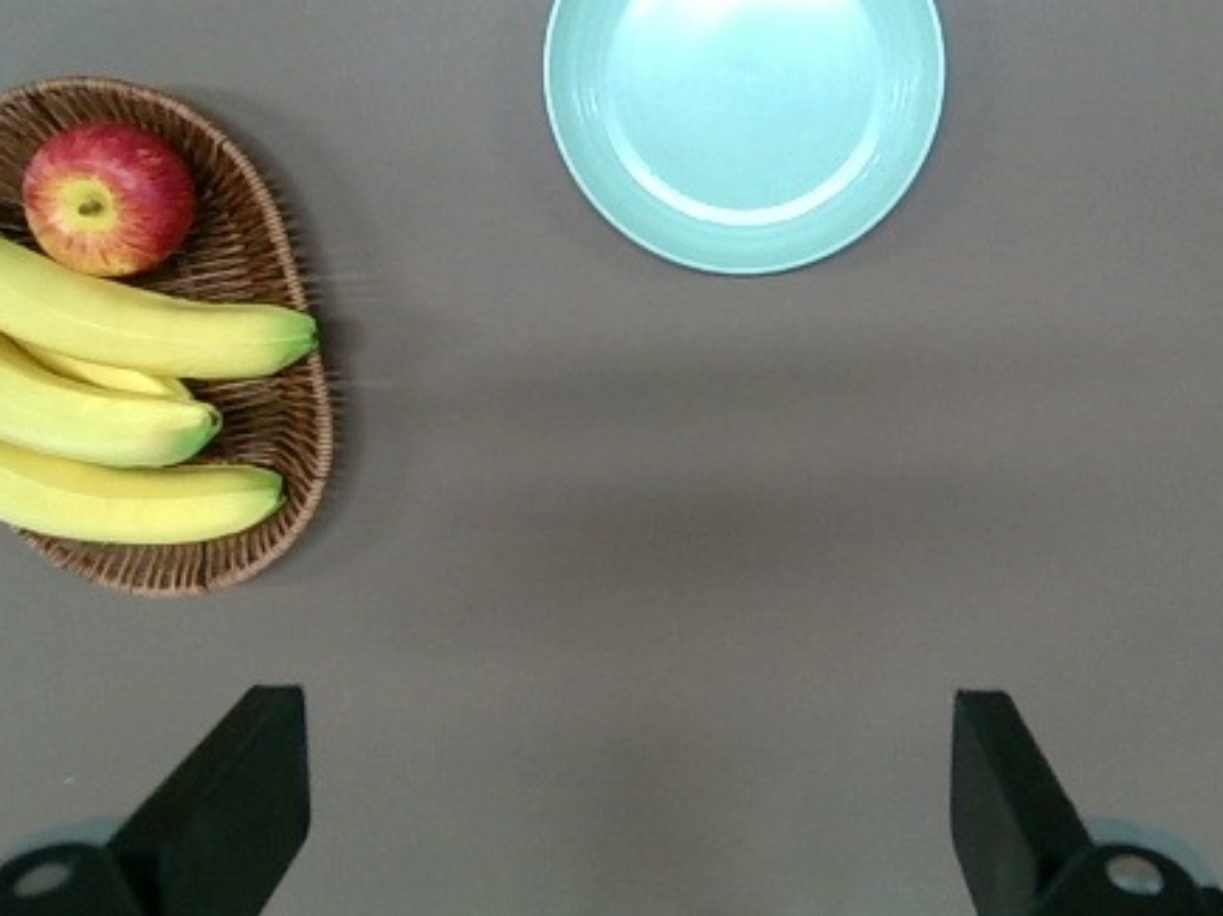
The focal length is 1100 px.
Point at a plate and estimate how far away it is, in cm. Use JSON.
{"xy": [745, 35], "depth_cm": 55.3}
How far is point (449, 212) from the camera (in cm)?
57.9
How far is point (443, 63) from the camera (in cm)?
56.5
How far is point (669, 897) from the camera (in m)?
0.65
